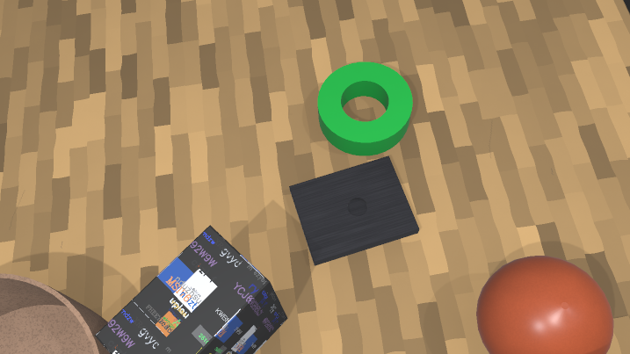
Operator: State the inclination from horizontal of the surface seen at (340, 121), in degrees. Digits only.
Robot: 0
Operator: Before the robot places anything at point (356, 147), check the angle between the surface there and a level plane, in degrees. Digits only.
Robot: 90
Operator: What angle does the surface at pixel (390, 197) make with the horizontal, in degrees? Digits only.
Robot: 0
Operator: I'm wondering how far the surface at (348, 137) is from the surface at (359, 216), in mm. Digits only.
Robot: 52
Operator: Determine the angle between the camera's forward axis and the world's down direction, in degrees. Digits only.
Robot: 25
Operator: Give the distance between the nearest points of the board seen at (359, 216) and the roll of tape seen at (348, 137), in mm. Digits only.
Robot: 7
